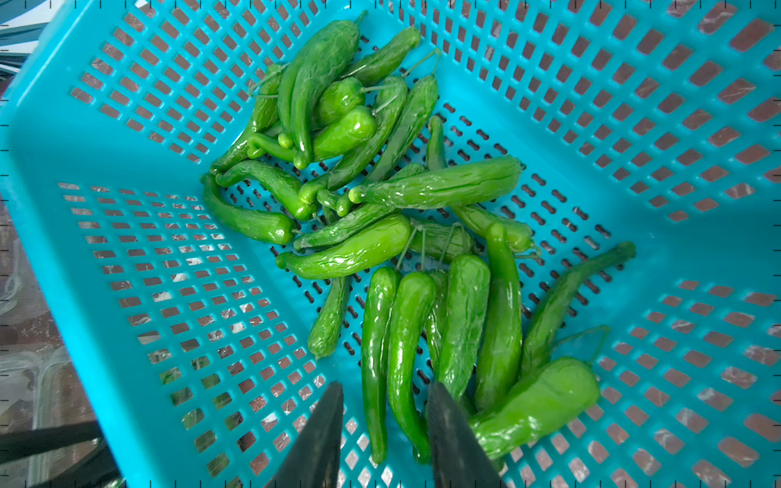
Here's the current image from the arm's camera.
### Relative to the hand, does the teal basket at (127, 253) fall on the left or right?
Left

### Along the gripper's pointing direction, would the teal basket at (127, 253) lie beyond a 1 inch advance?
Yes

